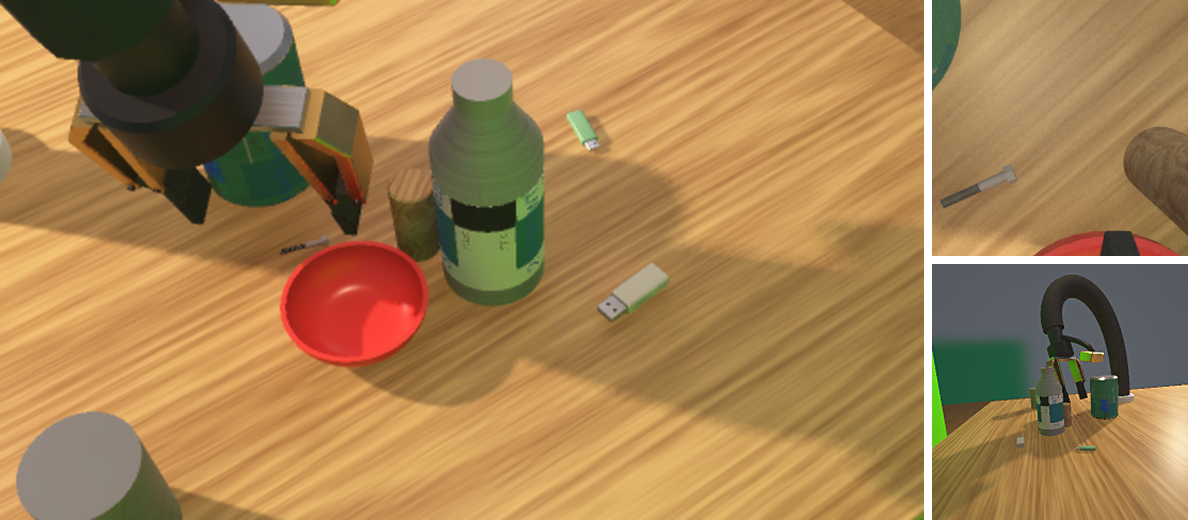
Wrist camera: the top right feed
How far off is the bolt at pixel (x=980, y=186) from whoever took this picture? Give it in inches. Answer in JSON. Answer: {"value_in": 6}
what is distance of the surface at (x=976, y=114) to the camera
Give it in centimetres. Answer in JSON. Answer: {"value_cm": 15}
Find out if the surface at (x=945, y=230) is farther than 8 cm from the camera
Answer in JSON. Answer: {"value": true}
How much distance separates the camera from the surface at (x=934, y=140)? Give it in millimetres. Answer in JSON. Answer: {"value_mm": 148}
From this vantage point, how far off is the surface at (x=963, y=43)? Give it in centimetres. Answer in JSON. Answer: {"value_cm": 14}
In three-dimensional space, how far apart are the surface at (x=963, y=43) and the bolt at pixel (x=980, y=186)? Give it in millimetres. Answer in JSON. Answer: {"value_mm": 53}
